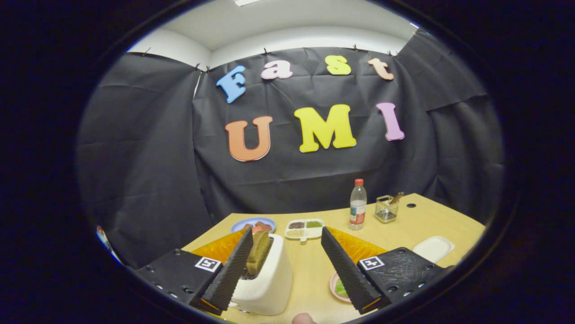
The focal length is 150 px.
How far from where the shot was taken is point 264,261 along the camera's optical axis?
182mm

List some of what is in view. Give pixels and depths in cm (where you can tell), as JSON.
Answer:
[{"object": "blue plate", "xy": [252, 222], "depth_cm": 63.1}, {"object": "white tray", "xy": [433, 249]}, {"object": "clear bottle", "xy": [358, 205]}, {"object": "white toaster", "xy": [268, 279]}, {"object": "small pink tray", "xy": [332, 288]}, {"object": "wire basket", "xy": [387, 209]}]

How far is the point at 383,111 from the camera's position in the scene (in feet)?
2.608

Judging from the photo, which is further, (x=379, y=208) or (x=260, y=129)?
(x=260, y=129)

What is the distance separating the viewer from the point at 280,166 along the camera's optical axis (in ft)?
2.874

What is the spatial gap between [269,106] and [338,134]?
0.492 meters

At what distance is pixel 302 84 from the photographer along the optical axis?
84.4cm

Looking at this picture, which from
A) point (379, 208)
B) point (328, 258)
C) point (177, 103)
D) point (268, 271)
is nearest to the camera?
point (268, 271)

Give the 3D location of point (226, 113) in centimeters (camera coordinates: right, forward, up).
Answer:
(-45.9, 88.9, 40.9)

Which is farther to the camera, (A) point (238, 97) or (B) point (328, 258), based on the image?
(A) point (238, 97)

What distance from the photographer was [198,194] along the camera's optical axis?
2.630 feet

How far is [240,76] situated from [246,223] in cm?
114.4

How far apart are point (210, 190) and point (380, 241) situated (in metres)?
1.007

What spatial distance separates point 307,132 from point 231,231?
74.4 cm

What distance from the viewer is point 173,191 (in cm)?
62.5

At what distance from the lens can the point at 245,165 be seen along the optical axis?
0.879 meters

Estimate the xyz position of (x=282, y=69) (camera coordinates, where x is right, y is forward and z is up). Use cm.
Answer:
(-7.0, 84.6, 80.3)

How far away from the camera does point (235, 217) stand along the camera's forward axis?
719 millimetres
